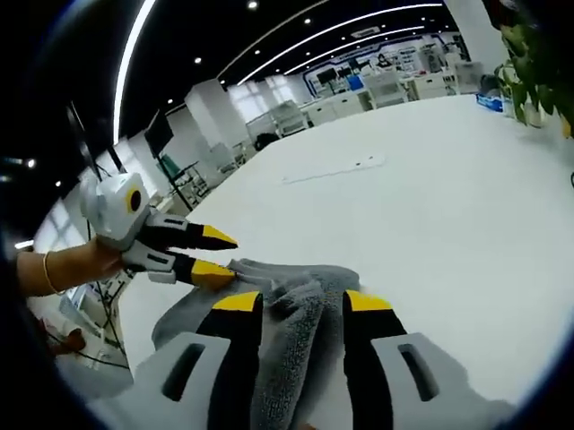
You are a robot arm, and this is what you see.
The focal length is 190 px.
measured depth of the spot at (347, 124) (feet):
2.3
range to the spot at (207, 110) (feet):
12.0
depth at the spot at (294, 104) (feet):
8.3
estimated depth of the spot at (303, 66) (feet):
17.2
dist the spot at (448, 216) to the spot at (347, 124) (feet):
2.1
